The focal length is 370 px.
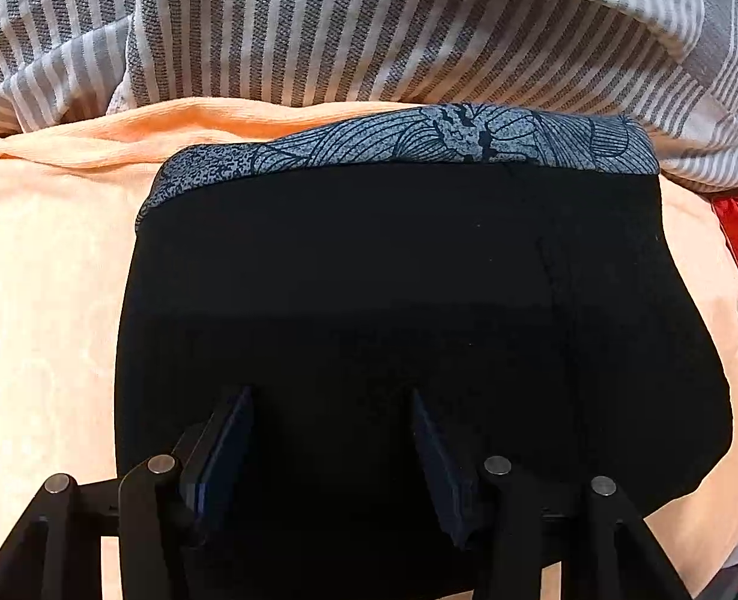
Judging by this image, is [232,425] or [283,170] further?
[283,170]

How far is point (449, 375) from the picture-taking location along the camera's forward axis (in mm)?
120

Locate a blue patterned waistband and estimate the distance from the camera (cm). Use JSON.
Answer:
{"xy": [450, 140], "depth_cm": 15.1}

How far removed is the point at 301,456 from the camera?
107 millimetres

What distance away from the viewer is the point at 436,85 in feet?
0.756

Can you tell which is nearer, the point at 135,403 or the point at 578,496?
the point at 578,496

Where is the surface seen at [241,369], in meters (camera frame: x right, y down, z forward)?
(-0.041, 0.023, 0.115)

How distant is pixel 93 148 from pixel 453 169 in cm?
22.8

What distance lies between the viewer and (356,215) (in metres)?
0.138

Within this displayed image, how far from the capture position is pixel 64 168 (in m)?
0.183

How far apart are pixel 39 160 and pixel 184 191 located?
167 mm

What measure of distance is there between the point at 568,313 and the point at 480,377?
47mm

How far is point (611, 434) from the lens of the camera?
11.5 cm

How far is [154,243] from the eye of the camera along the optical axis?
0.427ft

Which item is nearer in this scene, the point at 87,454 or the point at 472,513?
the point at 472,513

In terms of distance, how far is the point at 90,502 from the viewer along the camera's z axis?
57 millimetres

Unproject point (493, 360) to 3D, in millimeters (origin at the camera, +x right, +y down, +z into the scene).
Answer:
(43, 21, 123)
